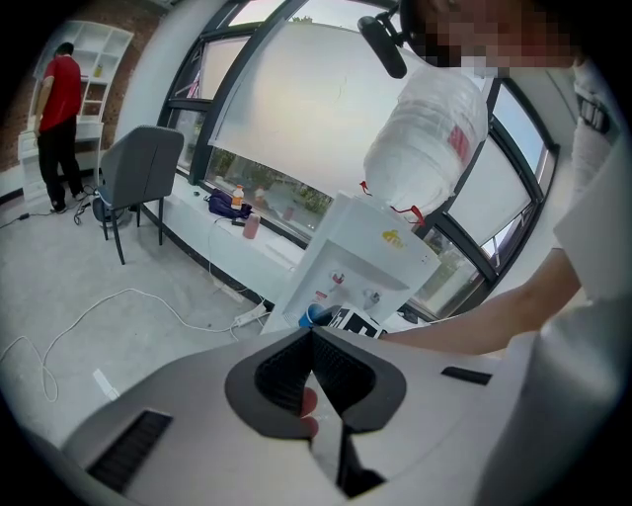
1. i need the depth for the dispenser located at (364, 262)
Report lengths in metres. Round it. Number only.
0.32
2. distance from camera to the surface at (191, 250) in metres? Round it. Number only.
0.89
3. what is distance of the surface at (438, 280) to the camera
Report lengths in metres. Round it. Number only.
1.06
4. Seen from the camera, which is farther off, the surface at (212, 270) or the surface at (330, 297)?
surface at (212, 270)
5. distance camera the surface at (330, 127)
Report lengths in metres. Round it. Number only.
0.76
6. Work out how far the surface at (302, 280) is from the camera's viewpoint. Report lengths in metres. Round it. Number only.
0.37
